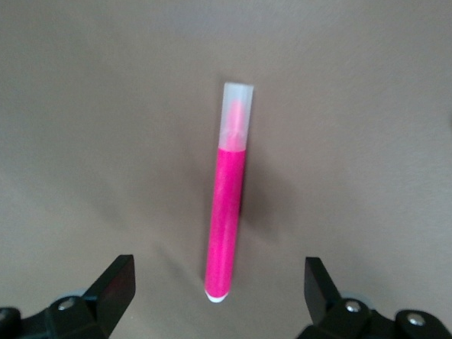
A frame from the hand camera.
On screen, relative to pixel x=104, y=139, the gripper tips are lower.
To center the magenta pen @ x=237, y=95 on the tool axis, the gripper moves 8 millimeters to the right and 93 millimeters up.
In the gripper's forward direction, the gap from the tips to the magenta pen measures 7 millimeters.
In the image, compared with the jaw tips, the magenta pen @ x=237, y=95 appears higher.
